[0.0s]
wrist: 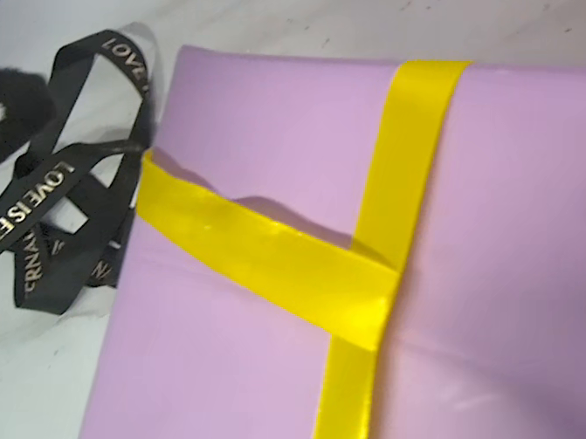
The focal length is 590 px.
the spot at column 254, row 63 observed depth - 19.4 centimeters
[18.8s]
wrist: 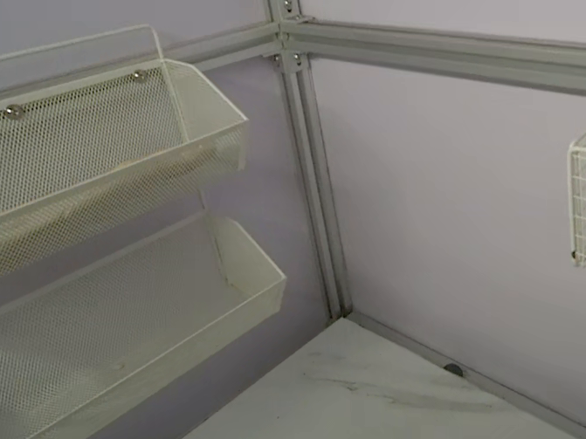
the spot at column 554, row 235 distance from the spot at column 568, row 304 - 7.8 centimeters
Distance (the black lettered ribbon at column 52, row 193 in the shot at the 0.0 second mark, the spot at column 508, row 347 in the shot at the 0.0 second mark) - 41.9 centimeters
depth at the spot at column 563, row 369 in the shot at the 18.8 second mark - 61.5 centimeters
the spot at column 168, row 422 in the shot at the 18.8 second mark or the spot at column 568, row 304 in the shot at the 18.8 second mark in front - the spot at column 568, row 304 in the shot at the 18.8 second mark
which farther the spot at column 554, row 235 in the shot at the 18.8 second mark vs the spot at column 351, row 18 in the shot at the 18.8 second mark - the spot at column 351, row 18 in the shot at the 18.8 second mark
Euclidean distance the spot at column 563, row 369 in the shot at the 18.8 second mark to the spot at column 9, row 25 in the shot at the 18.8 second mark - 63.5 centimeters
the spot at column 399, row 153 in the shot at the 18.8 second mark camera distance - 70.2 centimeters
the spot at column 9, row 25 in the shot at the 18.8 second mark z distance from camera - 61.2 centimeters
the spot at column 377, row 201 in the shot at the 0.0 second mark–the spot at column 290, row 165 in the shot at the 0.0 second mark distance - 3.4 centimeters
